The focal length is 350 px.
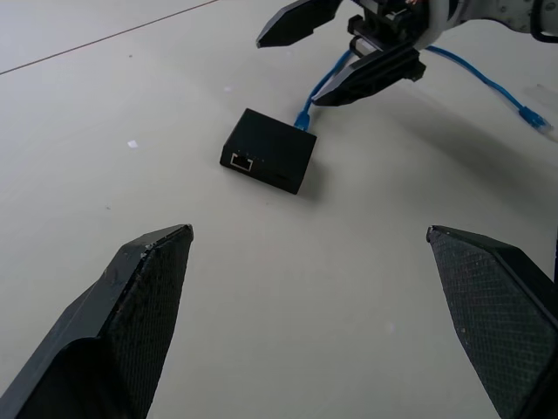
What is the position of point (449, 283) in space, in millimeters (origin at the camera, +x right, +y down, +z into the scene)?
(45, 19, 91)

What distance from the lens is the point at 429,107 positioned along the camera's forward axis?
0.34 metres

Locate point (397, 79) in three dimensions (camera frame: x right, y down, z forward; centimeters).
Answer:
(8.1, -9.1, 23.6)

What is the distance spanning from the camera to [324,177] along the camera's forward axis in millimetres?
251

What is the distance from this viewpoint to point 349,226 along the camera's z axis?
9.08 inches

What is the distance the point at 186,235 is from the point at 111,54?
24.5 centimetres

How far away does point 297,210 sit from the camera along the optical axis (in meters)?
0.23

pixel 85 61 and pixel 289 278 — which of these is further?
pixel 85 61

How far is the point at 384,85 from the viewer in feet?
0.77

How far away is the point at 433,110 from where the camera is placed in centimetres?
33.7

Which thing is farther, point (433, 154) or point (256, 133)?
point (433, 154)

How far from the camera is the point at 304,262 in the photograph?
204 mm

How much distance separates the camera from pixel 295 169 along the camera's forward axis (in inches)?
8.88

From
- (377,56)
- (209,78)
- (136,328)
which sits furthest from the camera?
(209,78)

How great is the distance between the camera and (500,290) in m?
0.07

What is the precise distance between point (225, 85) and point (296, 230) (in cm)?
14.4

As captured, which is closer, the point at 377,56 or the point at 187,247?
the point at 187,247

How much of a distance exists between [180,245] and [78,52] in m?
0.25

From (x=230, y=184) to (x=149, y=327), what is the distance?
0.527ft

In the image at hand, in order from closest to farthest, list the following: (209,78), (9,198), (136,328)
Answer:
(136,328), (9,198), (209,78)

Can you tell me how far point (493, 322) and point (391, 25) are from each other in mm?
228

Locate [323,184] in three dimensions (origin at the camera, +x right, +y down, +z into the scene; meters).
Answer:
(0.032, -0.019, 0.247)
